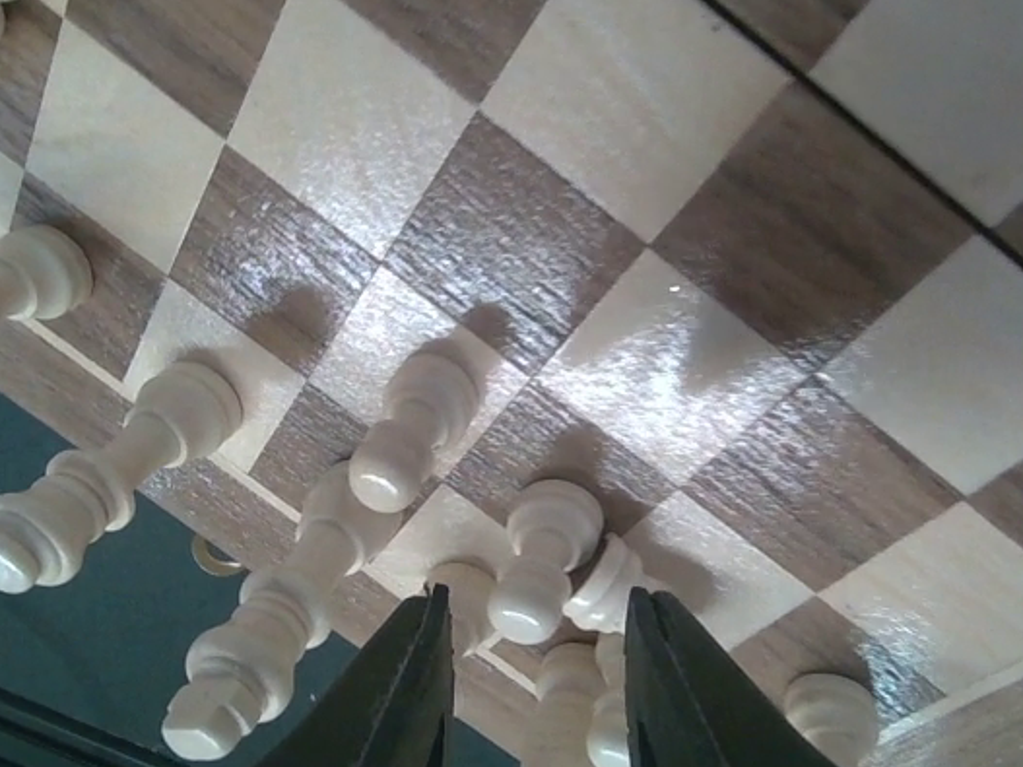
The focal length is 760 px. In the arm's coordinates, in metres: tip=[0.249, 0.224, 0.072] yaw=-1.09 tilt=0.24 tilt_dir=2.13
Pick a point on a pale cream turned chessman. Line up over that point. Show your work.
Pale cream turned chessman: pixel (33, 538)
Going straight down, the gripper lands at: (590, 464)
Gap right in the image ≈ -0.072 m
Gap up in the image ≈ 0.003 m
Image right, in the arm's axes = (cos(yaw), sin(yaw)) = (cos(-1.09), sin(-1.09)) = (0.462, -0.887)
Image up, in the arm's axes = (-sin(yaw), cos(yaw)) = (0.887, 0.462)
Move = gap right × image right + gap up × image up = -0.072 × (0.462, -0.887) + 0.003 × (0.887, 0.462) = (-0.031, 0.065) m
Goal = tip + move = (0.249, 0.224) + (-0.031, 0.065) = (0.218, 0.289) m
Length of the move = √((-0.031)² + 0.065²) = 0.072 m
Already lined up (within 0.02 m)? 0.072 ≥ 0.02, so no
